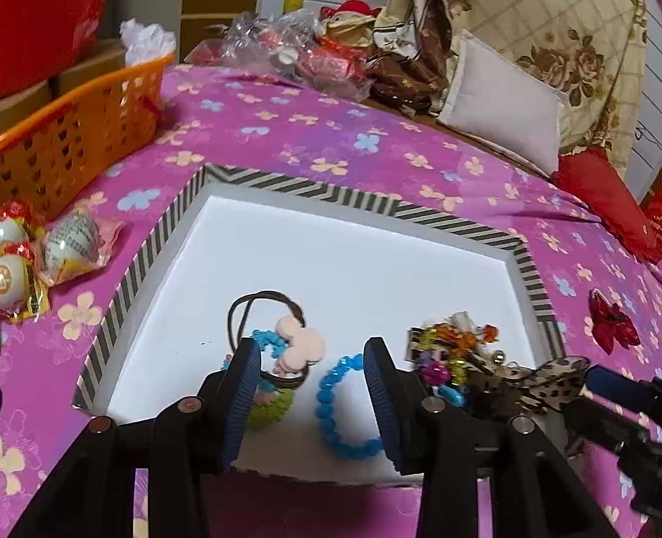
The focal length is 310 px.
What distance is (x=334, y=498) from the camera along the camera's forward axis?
139mm

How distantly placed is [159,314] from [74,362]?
0.243 feet

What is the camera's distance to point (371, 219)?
0.284 meters

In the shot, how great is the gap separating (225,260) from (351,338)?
0.112m

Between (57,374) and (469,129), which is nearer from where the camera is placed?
(57,374)

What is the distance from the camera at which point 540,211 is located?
0.407 meters

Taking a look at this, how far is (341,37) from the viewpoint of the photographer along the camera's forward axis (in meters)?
0.721

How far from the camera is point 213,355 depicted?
17.9cm

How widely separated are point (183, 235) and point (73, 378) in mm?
141

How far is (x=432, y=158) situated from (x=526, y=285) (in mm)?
274

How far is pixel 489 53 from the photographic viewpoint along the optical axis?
696 millimetres

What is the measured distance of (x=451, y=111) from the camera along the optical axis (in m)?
0.715

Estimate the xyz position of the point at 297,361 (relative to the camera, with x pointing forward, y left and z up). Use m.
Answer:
(0.178, 0.019, -0.055)

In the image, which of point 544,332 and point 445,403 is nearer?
point 445,403

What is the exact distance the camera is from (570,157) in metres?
0.695

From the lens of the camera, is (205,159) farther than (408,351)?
Yes

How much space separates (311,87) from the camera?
0.656 meters

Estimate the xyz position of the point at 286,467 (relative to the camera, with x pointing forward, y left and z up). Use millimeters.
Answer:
(145, 23, -109)

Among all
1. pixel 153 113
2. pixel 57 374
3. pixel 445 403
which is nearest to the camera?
pixel 445 403

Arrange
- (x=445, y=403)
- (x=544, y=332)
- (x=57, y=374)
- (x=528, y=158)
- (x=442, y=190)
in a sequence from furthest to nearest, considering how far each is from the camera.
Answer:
(x=528, y=158) > (x=442, y=190) > (x=544, y=332) > (x=57, y=374) > (x=445, y=403)

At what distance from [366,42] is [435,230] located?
73.6 centimetres

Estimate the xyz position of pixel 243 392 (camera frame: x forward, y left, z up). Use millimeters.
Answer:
(91, 28, -40)

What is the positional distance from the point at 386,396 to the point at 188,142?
1.266 ft
